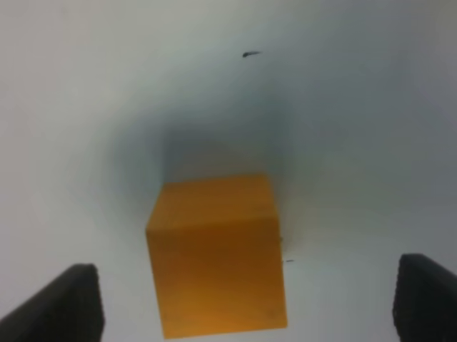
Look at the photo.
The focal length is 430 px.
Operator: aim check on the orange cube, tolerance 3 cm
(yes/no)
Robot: yes
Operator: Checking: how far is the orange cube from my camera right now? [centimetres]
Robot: 11.6 cm
